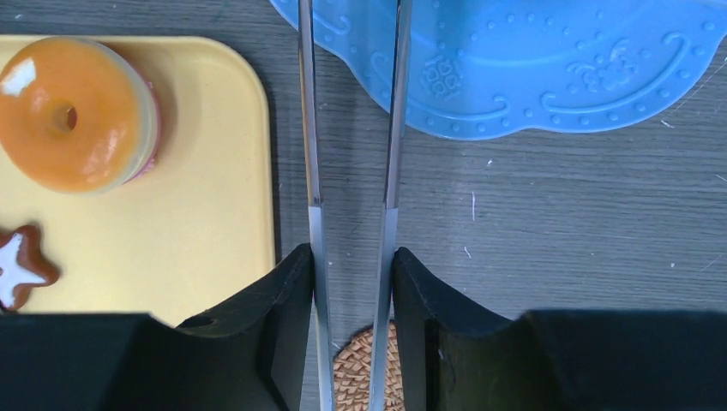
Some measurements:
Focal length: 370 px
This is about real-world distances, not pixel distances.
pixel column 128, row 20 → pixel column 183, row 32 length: 0.027 m
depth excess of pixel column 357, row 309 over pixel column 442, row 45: 0.034 m
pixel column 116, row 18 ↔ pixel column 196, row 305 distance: 0.155 m
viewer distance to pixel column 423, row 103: 0.175 m
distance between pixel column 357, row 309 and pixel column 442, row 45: 0.148 m
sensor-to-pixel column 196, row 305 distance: 0.211 m
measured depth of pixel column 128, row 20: 0.181 m
